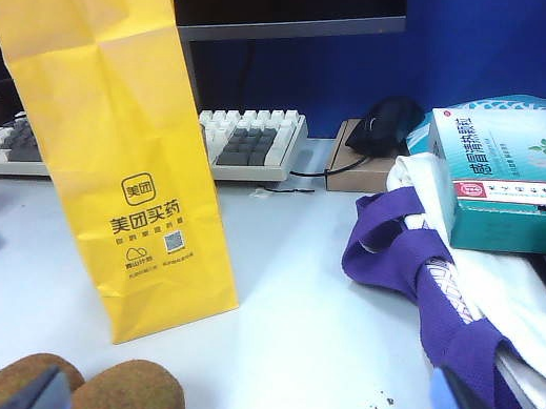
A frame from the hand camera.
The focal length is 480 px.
The point at <145, 294> appears at a camera distance of 14 inches.
Comparing the point at <319, 205> and the point at <187, 318>, the more distant object is the point at <319, 205>.
From the point at <319, 205> to the point at <145, 294> it is 9 inches.
The point at <536, 16> is farther from the camera than the point at <179, 48> by 10 inches.
From where the picture was taken, the point at <512, 406> is about 9 inches away.
Along the camera's viewing axis, the point at <36, 9> is 10 inches out.
